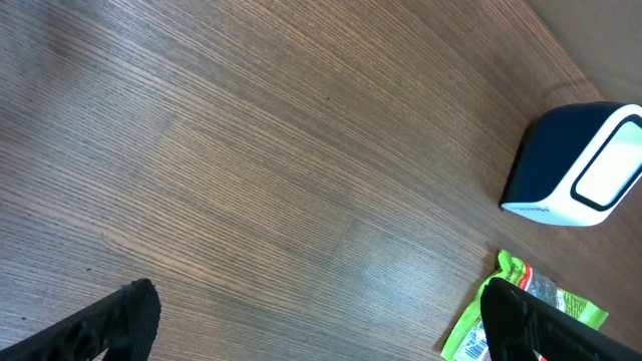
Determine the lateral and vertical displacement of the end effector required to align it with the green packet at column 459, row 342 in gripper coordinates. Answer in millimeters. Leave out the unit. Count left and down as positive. -144, 227
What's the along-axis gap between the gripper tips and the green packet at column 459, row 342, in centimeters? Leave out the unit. 15.8
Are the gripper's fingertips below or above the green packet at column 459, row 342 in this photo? above
